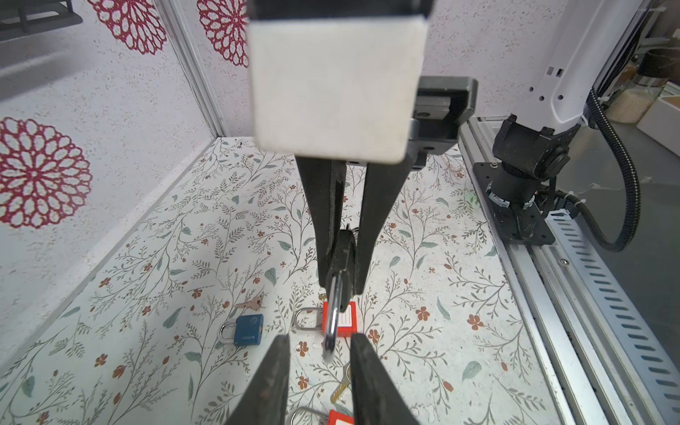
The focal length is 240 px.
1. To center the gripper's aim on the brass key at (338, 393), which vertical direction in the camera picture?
Down
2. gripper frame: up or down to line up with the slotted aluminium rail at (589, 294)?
Down
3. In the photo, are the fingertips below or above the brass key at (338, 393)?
Above
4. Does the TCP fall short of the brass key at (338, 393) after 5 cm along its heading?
Yes
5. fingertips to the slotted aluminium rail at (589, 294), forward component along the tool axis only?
16.9 cm
